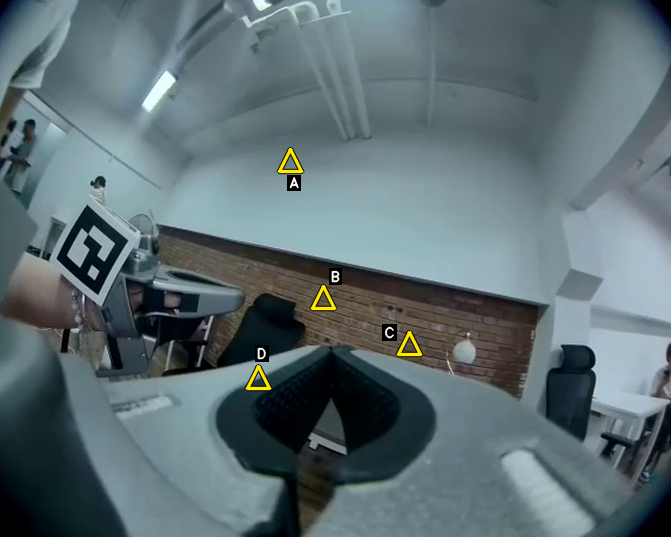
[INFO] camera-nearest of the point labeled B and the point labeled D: The point labeled D.
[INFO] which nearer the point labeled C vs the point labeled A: The point labeled C.
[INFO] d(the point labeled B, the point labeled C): 2.4ft.
